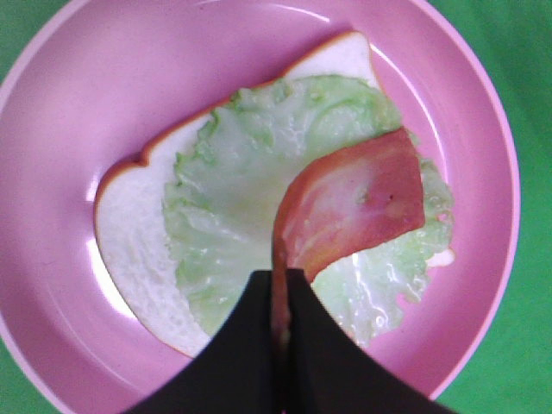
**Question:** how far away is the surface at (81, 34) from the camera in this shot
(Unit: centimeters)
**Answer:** 15.0 centimeters

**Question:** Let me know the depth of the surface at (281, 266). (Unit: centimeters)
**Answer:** 11.5 centimeters

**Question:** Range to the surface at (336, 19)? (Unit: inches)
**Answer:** 6.8 inches

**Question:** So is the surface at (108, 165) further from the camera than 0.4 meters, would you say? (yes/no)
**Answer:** No

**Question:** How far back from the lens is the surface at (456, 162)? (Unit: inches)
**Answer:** 7.5 inches

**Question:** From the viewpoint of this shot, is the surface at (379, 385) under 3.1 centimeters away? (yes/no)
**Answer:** No

